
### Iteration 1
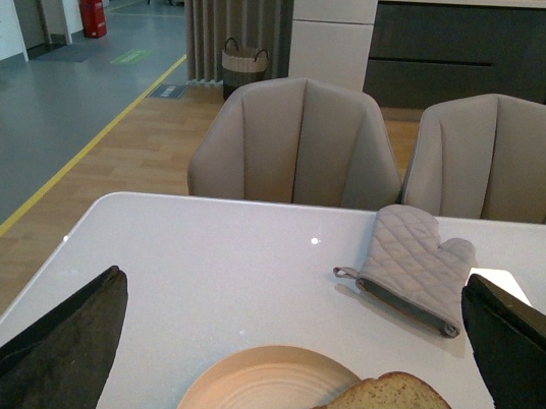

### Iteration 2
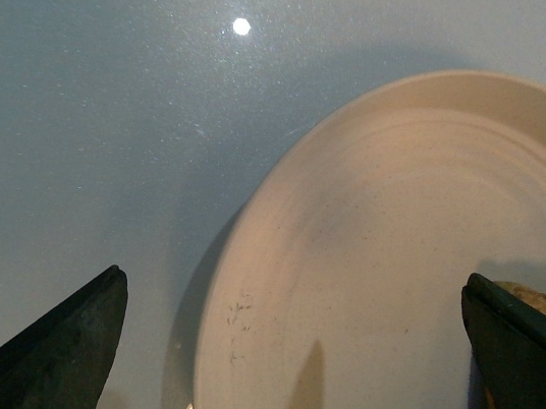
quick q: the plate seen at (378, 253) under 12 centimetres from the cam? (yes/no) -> no
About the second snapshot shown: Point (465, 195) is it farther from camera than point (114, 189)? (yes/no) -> yes
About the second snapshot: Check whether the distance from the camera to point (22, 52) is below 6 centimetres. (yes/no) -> no
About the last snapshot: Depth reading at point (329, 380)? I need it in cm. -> about 15.7 centimetres
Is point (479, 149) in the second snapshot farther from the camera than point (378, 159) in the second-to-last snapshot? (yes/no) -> no
